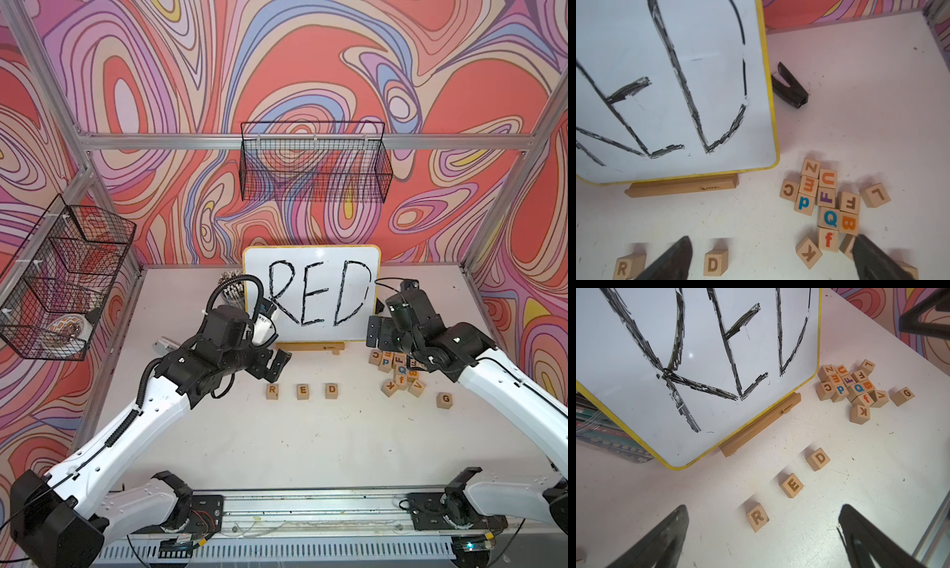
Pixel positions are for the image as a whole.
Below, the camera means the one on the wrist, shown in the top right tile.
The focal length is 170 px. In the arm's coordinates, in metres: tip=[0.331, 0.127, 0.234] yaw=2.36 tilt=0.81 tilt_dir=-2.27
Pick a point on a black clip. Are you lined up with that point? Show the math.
Black clip: at (789, 90)
Going straight down, the gripper lands at: (786, 223)
Error right in the picture ≈ 0.009 m
Error up in the picture ≈ 0.247 m
Picture right, in the arm's axes = (cos(yaw), sin(yaw)) = (cos(2.36), sin(2.36)) = (-0.710, 0.704)
Picture up, in the arm's axes = (-sin(yaw), cos(yaw)) = (-0.704, -0.710)
Move = error right * picture right + error up * picture up = 0.009 * (-0.710, 0.704) + 0.247 * (-0.704, -0.710) = (-0.180, -0.169) m
New position = tip + move = (0.331, 0.127) + (-0.180, -0.169) = (0.151, -0.042) m
Length of the move = sqrt((-0.180)^2 + (-0.169)^2) = 0.247 m
Lined up (within 0.02 m)? 0.247 >= 0.02, so no
